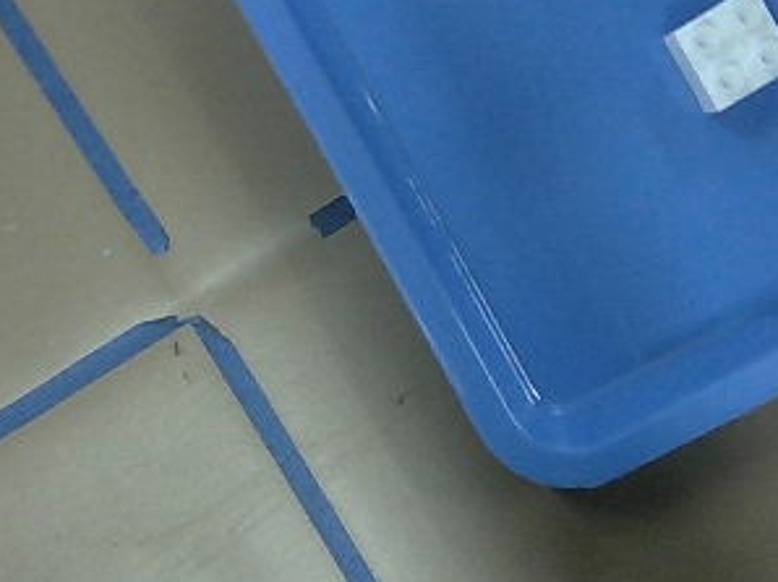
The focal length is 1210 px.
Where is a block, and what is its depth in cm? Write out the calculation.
Pixel: (729, 50)
Opposite edges: (684, 77), (777, 24)
Size in the image = √((777 − 684)² + (77 − 24)²) = 107 px
Actual size ≈ 3.8 cm
Distance from the camera = focal length × actual size / size in the image = 1210 × 3.8 / 107 = 43.0 cm
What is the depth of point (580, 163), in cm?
46.2
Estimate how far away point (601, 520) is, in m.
0.472
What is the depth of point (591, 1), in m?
0.457
